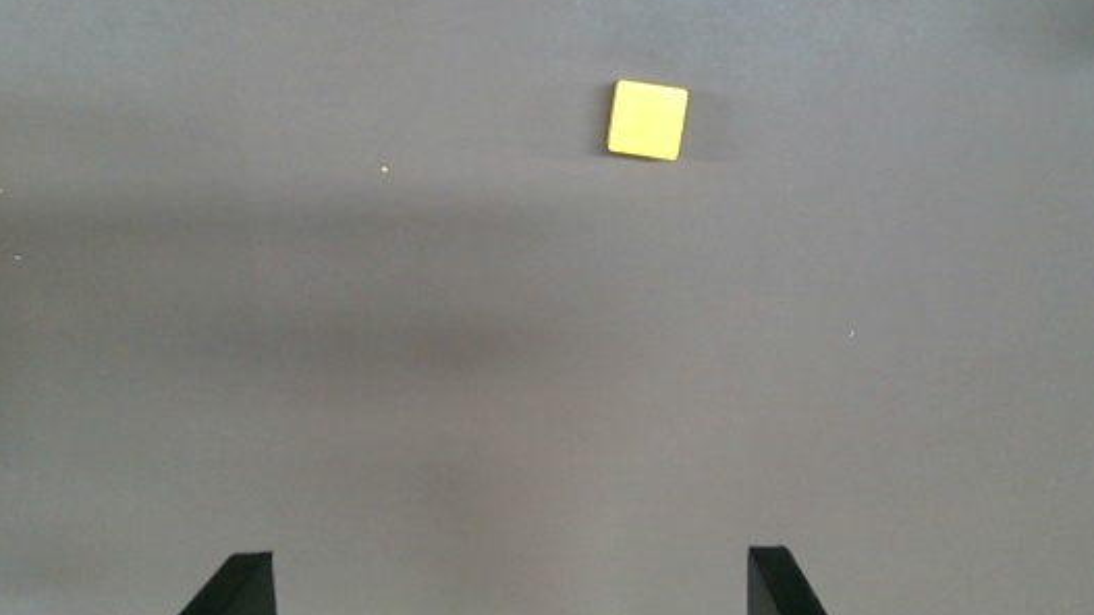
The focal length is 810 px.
Planning a pinch grasp: is the sharp yellow block narrower than the 8 cm finger gap?

yes

